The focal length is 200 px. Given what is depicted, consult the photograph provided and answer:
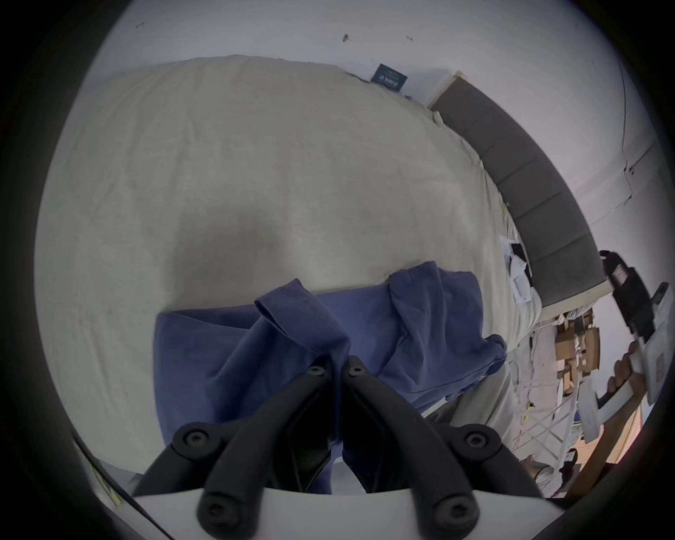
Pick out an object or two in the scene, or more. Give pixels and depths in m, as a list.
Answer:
- blue shirt [304,320]: 0.115 m

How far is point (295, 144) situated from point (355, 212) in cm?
14.8

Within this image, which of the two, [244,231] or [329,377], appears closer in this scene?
[329,377]

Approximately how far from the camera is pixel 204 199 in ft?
0.603

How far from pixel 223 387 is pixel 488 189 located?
0.827m

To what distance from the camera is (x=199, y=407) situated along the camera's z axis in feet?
0.386

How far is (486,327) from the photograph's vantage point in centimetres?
30.5

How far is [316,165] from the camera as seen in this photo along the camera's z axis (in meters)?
0.267

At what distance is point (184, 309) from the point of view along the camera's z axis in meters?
0.144

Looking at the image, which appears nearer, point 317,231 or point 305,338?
point 305,338

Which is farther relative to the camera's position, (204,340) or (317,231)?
(317,231)

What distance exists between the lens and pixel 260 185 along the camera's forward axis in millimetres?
219

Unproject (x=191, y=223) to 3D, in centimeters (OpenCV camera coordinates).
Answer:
(-15.4, -5.0, 17.0)

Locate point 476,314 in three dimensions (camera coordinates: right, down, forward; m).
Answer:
(0.190, 0.060, 0.227)

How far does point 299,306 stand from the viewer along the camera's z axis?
0.119 m

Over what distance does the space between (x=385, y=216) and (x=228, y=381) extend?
0.281 metres

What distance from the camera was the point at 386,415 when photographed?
0.186ft

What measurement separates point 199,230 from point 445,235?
38.2 centimetres
